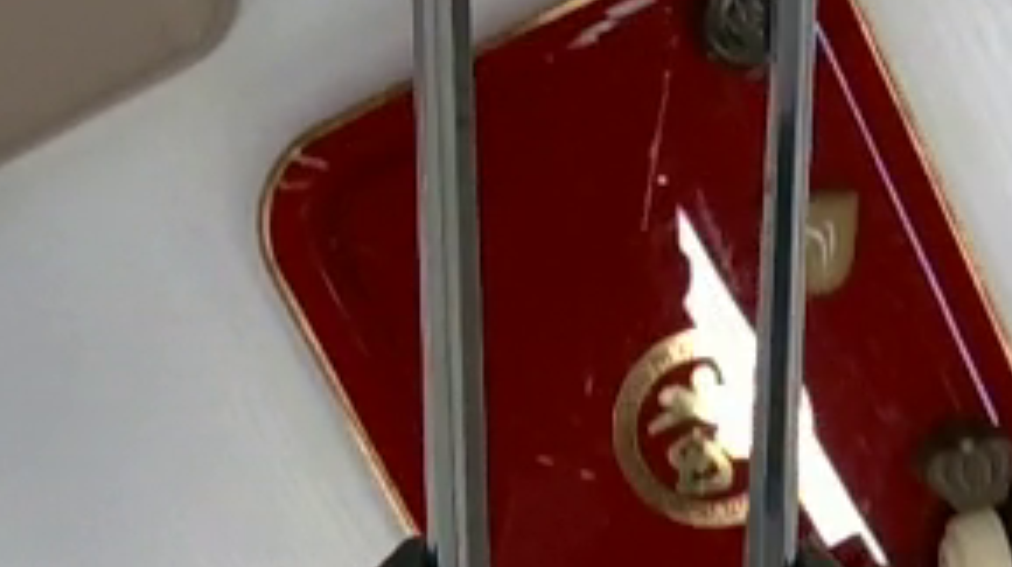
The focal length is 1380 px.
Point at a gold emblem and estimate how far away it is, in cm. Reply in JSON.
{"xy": [674, 453], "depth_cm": 38.6}
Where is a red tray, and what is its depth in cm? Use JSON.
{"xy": [618, 134], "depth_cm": 37.0}
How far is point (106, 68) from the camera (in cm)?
36.4
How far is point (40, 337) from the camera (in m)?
0.378
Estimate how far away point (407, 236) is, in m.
0.374
